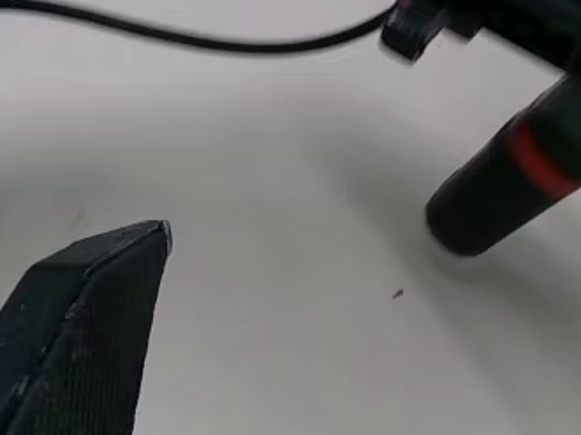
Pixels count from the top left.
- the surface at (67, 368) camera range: 7 cm.
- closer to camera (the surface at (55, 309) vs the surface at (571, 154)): The surface at (55, 309).
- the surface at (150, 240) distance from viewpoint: 10 cm.
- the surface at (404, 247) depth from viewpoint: 31 cm.
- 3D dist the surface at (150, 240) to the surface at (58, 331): 3 cm.
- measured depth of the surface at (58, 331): 7 cm.
